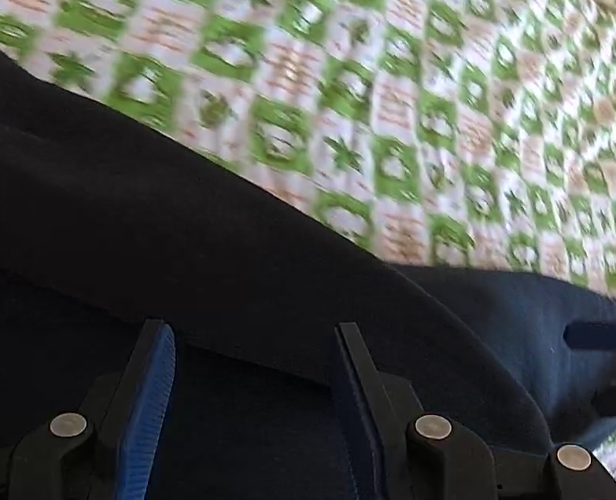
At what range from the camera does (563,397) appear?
0.315 m

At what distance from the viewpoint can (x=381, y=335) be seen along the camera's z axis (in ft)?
0.640

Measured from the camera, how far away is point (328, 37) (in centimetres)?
29.8

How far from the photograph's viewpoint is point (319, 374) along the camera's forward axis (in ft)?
0.610

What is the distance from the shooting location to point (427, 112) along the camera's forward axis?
13.07 inches

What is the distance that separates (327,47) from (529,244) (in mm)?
210

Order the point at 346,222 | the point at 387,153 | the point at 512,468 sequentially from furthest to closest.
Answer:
1. the point at 387,153
2. the point at 346,222
3. the point at 512,468

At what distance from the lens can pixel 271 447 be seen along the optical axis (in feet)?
0.596

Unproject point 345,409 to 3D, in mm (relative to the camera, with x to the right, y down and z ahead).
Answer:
(9, 35, 102)

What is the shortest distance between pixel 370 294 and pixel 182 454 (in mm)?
97

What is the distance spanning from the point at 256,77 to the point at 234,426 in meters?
0.189

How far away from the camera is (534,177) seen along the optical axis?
38.7 cm

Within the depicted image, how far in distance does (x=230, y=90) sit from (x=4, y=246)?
0.151 m

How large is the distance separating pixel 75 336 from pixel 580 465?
15.7cm

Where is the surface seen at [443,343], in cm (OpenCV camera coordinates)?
(5.9, 4.1, 20.4)

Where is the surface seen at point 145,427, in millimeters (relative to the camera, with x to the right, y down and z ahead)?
(-31, 35, 87)

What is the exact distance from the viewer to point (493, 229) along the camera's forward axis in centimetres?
33.0

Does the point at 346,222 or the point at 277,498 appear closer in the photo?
the point at 277,498

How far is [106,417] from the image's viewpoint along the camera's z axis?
8.2cm

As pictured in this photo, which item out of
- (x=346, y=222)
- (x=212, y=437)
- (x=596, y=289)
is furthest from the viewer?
(x=596, y=289)

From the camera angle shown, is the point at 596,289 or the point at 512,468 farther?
the point at 596,289

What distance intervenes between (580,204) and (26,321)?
45.9cm

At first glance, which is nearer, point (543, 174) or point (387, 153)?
point (387, 153)
